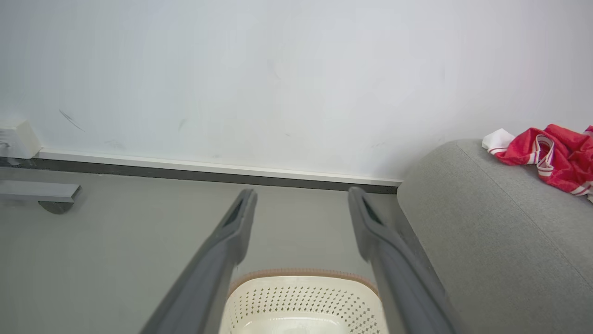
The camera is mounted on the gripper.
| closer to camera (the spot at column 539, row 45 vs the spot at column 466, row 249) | The spot at column 466, row 249. |
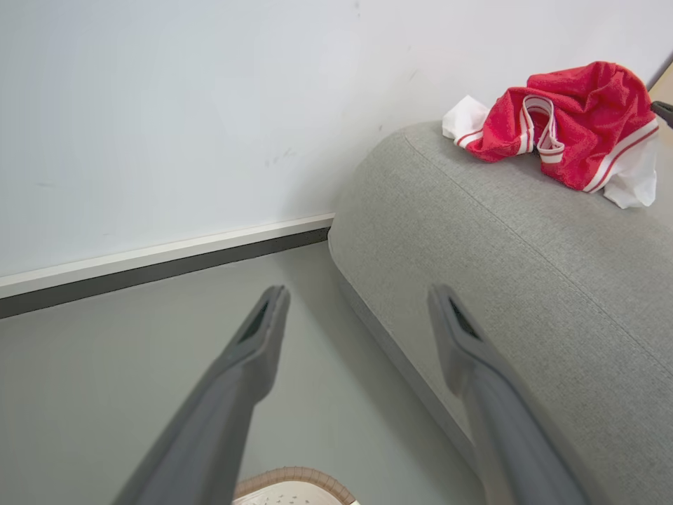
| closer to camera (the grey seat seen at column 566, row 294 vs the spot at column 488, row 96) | The grey seat seen at column 566, row 294. |
